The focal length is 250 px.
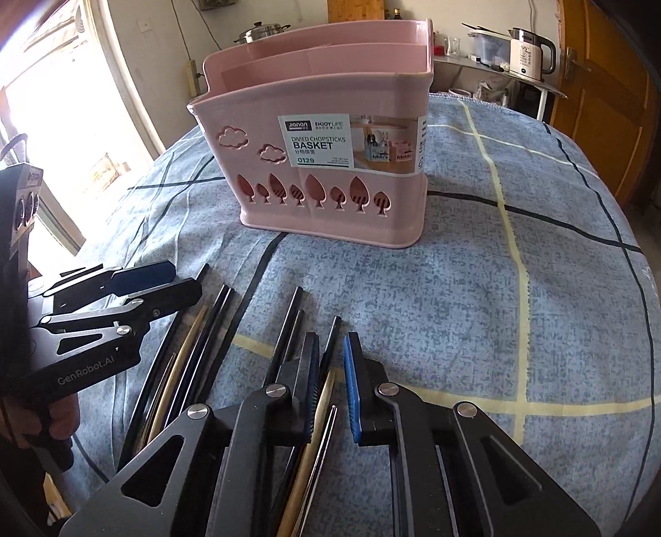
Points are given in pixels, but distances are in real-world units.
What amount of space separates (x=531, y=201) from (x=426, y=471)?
0.762 ft

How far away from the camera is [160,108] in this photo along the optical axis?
2.847ft

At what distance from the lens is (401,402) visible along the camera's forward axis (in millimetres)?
71

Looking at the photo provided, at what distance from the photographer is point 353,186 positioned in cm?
14.1

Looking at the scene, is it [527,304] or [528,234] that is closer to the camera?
[527,304]

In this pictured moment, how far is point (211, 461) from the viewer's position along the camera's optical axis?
0.05 m

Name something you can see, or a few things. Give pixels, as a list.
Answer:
- pale chopstick [318,413]

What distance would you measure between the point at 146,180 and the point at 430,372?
45.9cm

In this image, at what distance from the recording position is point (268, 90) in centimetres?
9.8

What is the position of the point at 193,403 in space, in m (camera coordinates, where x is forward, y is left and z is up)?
(0.121, 0.079, -0.074)

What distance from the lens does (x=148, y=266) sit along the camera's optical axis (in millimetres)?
156

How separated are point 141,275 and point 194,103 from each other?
12.6 cm

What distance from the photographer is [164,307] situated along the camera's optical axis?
4.99 inches

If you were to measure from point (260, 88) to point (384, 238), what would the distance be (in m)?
0.12

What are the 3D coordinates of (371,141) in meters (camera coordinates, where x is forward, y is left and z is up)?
(0.112, -0.021, 0.067)

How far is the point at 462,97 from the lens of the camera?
1.041ft

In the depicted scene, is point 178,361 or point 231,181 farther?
point 231,181
